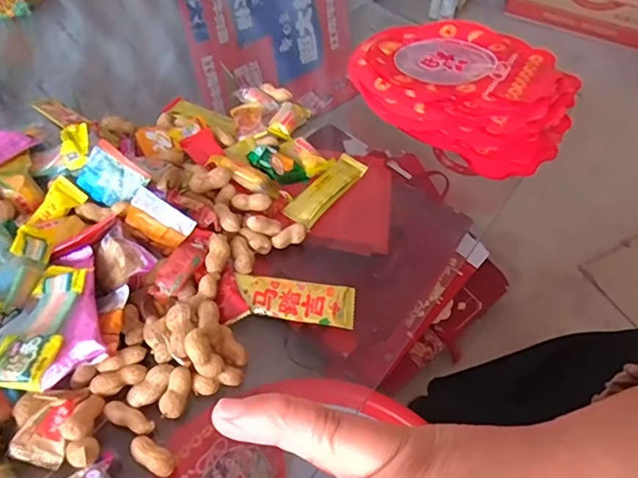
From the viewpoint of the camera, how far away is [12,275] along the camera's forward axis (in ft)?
1.093

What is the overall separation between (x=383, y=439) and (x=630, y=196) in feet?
4.215

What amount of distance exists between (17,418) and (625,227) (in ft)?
4.136

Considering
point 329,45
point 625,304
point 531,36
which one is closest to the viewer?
point 625,304

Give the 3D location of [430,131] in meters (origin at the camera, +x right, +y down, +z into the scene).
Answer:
(0.119, -0.115, 0.525)

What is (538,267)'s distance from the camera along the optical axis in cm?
103.6

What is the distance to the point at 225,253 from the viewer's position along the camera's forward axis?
1.290ft

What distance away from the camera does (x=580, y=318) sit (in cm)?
95.4

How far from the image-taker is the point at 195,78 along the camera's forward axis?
113.7 cm

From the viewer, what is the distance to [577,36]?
5.137 feet

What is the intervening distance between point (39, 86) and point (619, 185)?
4.252ft

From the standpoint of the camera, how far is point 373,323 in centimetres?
83.6

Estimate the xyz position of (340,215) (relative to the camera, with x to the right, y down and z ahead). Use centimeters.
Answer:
(3.7, -4.1, 84.8)

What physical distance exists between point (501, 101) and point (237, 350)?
34.7cm

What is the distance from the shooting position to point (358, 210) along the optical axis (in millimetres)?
874

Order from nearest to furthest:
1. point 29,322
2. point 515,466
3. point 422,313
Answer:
point 515,466 → point 29,322 → point 422,313

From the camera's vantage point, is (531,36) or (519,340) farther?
(531,36)

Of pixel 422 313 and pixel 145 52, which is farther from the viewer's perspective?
pixel 145 52

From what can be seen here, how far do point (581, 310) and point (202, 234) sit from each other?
845mm

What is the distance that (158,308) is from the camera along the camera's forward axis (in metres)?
0.372

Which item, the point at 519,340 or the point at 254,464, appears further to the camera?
the point at 519,340

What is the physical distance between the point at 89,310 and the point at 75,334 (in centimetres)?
1.9

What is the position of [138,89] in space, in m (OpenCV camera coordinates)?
(-0.391, -0.322, 1.063)
